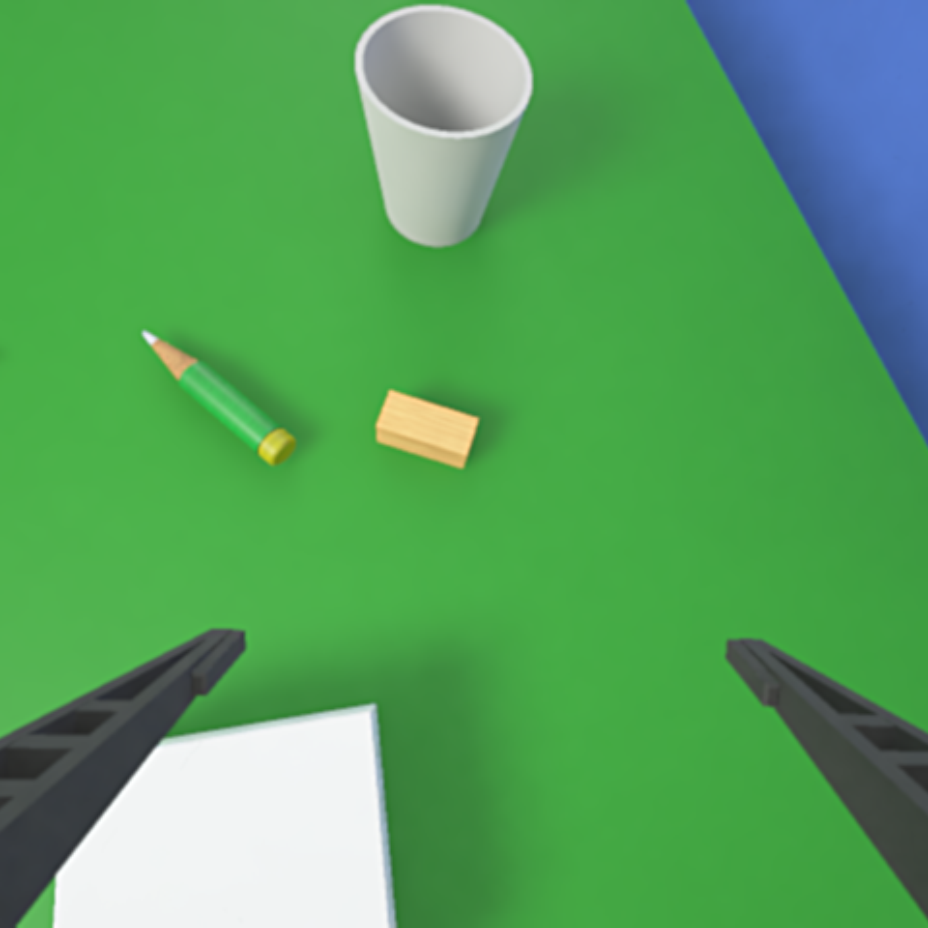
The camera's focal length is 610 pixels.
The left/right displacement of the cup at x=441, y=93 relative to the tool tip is 2.5cm to the left.
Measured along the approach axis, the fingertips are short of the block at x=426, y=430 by 18.3cm.
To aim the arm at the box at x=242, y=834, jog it 8.1cm to the left and 10.3cm down.
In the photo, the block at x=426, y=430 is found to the left of the gripper.
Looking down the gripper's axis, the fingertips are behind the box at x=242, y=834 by 7.4cm.
